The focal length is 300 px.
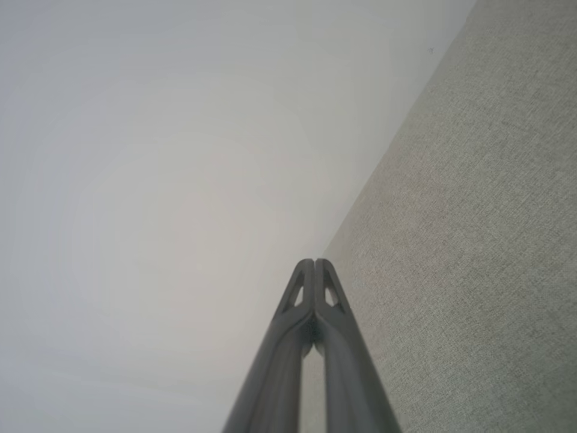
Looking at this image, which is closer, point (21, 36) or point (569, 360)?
point (569, 360)

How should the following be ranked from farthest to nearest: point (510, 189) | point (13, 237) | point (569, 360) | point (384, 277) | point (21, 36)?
point (13, 237)
point (21, 36)
point (384, 277)
point (510, 189)
point (569, 360)

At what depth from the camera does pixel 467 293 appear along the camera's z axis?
17.5cm

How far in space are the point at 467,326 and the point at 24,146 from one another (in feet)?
2.220

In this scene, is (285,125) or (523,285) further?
(285,125)

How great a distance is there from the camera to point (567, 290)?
0.125 metres

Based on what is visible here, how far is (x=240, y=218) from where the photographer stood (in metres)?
0.570

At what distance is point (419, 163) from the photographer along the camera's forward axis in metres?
0.279

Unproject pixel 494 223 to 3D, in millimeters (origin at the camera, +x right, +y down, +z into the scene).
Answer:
(127, 4, 173)

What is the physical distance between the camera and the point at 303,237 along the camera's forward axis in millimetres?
611

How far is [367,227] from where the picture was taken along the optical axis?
0.336m

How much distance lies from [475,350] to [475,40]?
0.282m

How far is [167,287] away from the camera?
0.646 m

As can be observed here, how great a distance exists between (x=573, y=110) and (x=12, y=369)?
113.0 cm

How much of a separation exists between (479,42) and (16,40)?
0.616 metres

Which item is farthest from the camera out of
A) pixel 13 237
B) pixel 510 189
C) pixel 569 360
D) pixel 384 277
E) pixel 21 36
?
pixel 13 237

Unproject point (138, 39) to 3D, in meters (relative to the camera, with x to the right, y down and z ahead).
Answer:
(-0.225, -0.267, 0.454)

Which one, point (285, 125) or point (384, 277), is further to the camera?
point (285, 125)

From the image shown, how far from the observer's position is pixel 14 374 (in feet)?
2.482

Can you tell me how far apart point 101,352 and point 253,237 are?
20.66 inches

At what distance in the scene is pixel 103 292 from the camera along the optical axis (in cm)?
67.2

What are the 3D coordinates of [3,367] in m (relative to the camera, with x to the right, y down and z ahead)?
(-0.702, 0.372, 0.741)

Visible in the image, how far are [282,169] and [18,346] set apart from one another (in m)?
0.775
